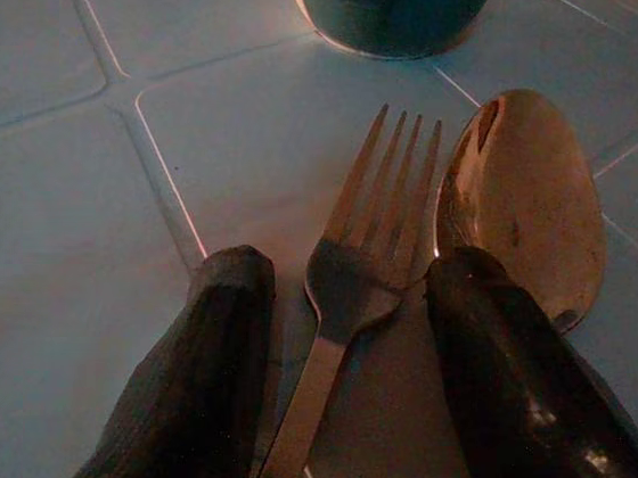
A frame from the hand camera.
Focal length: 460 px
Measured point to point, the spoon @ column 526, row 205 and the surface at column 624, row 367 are 4.1 cm apart.
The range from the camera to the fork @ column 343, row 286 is 10.3 cm.
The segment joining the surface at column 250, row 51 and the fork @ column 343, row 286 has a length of 10.5 cm.
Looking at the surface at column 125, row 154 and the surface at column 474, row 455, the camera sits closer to the surface at column 474, row 455.
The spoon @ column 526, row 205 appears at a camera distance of 11.4 cm.
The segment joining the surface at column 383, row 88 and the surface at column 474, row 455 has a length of 11.9 cm.
